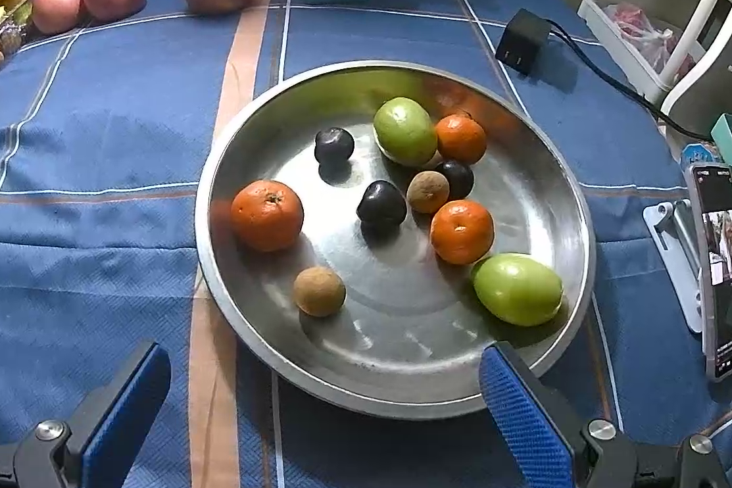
- If they were exactly equal in size, which would fill less of the frame: the largest at x=266, y=215 or the black adapter at x=523, y=43?
- The black adapter.
- If an outpainting tool extended the scene outward past the black adapter at x=523, y=43, away from the largest at x=266, y=215, which border would grow, right or left?
- Right.
- Suppose the black adapter at x=523, y=43 and the largest at x=266, y=215 were aligned directly in front of the lens, one behind the other. Which would hide the other, the black adapter at x=523, y=43 or the largest at x=266, y=215?
- The largest.
- Suppose this photo were printed on window glass so it reads correctly from indoors. Seen from outdoors, is the largest at x=266, y=215 to the right or left of the black adapter at x=523, y=43?
- Right.
